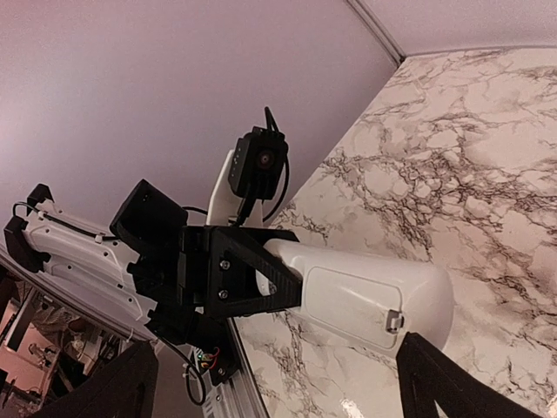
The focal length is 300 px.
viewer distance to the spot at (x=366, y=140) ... 560 mm
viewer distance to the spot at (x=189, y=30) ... 545 mm
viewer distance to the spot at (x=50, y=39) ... 447 mm
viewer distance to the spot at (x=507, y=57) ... 361 mm
